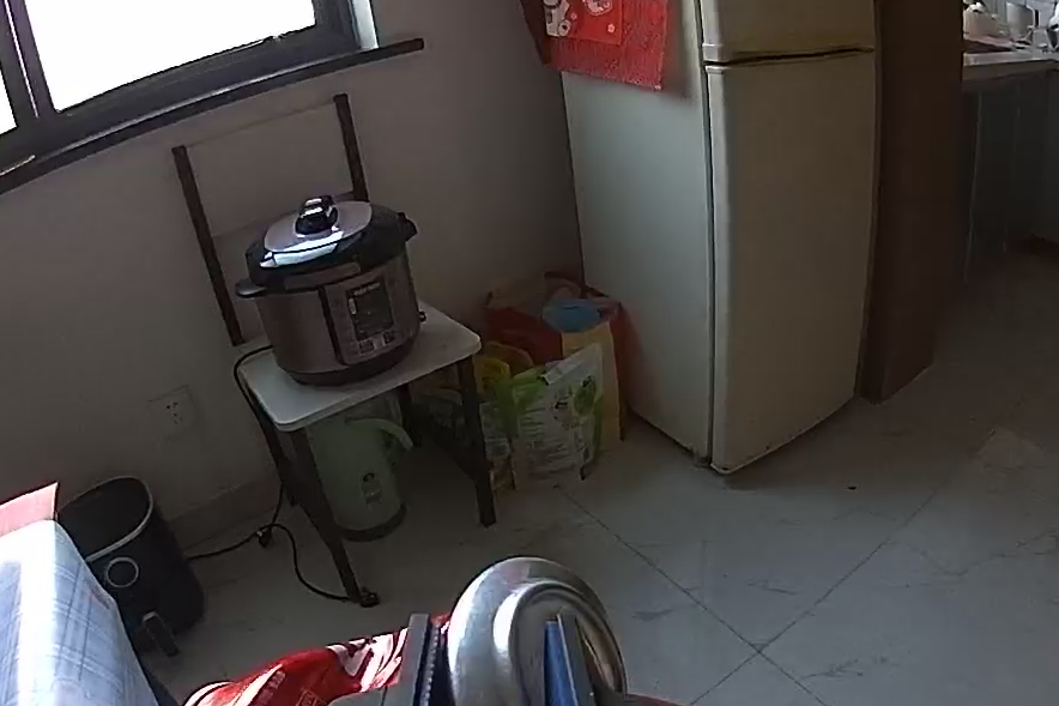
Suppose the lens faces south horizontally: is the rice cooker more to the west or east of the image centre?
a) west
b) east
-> b
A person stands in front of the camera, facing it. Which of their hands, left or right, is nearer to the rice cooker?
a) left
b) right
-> b
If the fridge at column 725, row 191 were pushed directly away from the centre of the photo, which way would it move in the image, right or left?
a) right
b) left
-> a
